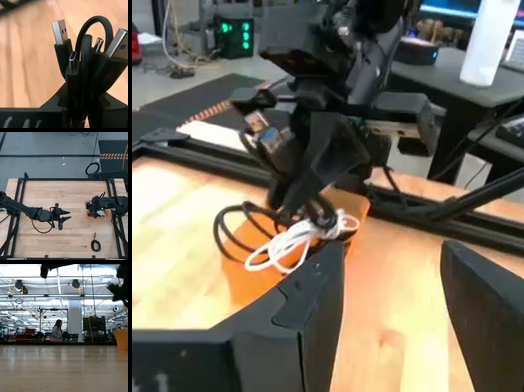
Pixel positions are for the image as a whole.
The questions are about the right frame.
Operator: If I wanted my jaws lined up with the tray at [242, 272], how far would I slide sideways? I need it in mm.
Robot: left by 128 millimeters
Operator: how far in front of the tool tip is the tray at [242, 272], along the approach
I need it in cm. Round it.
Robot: 21 centimeters
